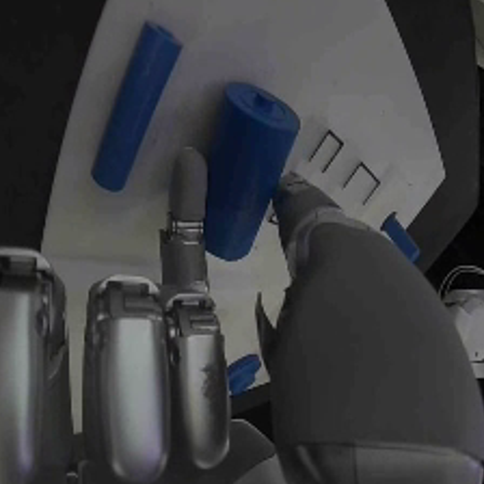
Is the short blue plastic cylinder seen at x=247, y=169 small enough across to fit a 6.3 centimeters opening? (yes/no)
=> yes
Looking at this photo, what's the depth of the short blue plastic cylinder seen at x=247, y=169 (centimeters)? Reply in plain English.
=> The camera is separated from the short blue plastic cylinder seen at x=247, y=169 by 11.1 centimeters.
